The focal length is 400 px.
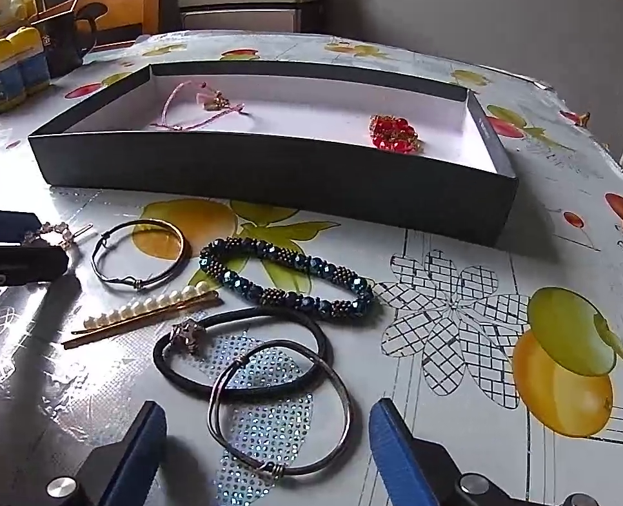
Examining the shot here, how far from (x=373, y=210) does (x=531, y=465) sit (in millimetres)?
140

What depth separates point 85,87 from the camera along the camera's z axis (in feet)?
1.463

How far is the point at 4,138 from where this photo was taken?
332mm

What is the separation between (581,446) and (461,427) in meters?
0.055

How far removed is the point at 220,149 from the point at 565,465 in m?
0.209

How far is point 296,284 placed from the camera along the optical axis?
0.557 feet

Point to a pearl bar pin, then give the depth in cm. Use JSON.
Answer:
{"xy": [147, 305], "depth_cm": 15.0}

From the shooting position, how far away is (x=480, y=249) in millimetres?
197

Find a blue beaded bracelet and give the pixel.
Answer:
[289,277]

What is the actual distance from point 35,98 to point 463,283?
0.592m

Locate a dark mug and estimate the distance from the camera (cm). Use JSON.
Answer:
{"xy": [66, 40], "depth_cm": 51.8}

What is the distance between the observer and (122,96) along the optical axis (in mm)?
304

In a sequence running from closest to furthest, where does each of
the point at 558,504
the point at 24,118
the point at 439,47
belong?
the point at 558,504, the point at 24,118, the point at 439,47

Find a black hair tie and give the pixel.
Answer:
(240, 350)

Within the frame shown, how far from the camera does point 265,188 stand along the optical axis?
208 millimetres

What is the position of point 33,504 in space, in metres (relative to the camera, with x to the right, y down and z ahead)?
(-0.052, 0.047, 0.050)

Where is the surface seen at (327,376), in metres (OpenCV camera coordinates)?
(0.006, 0.043, 0.134)

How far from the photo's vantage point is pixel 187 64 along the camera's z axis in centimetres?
33.1

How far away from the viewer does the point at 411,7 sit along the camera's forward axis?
1206 mm

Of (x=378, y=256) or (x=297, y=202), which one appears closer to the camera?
(x=378, y=256)

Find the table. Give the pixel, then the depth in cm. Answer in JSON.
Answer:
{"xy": [560, 250], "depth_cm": 20.5}

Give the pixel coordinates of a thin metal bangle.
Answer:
(279, 405)

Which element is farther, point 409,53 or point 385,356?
point 409,53
